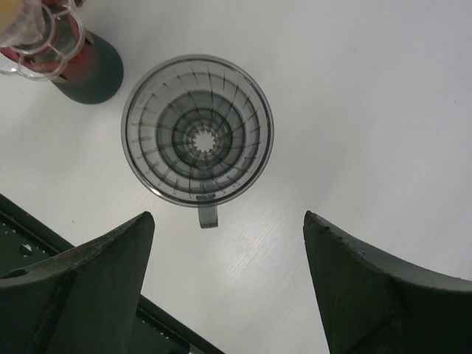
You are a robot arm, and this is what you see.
**Question:** How wide must the gripper open to fit around the filter at x=197, y=132?
**Answer:** ~0.105 meters

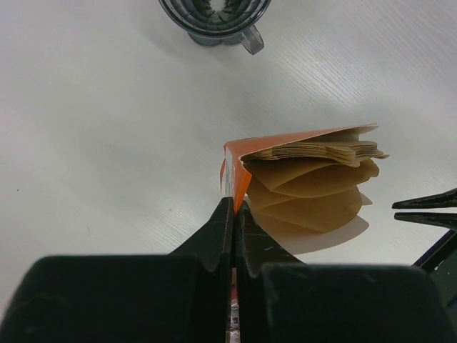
**Question:** How wide must the gripper open to fit around the handle at x=251, y=41?
**Answer:** ~0.017 meters

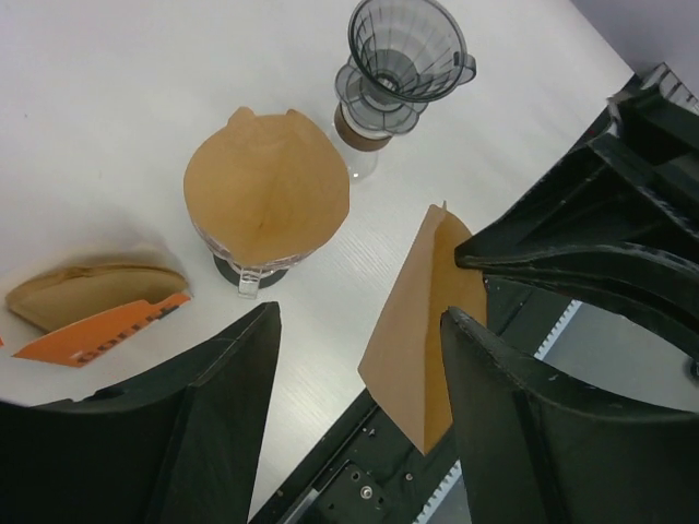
**Question:** How wide must the gripper open to fit around the brown filter at x=265, y=180?
**Answer:** ~0.102 meters

